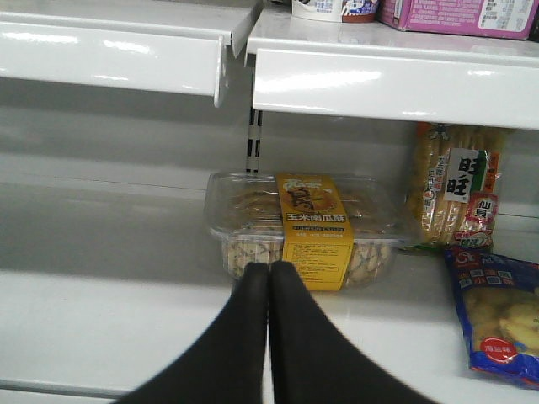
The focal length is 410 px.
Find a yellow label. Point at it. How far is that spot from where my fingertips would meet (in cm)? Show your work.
Where the fingertips would meet: at (271, 290), depth ≈ 12.0 cm
Yellow label: at (318, 233), depth ≈ 43.7 cm
Forward = object depth − fingertip depth = 43.7 − 12.0 = 31.7 cm
Right of the fingertips ≈ 5.0 cm
Down from the fingertips ≈ 1.9 cm
Total distance = √(forward² + right² + down²) = √(31.7² + 5.0² + 1.9²) = 32.1 cm
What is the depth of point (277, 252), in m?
0.447
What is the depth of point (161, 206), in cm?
63.7
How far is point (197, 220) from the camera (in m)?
0.609
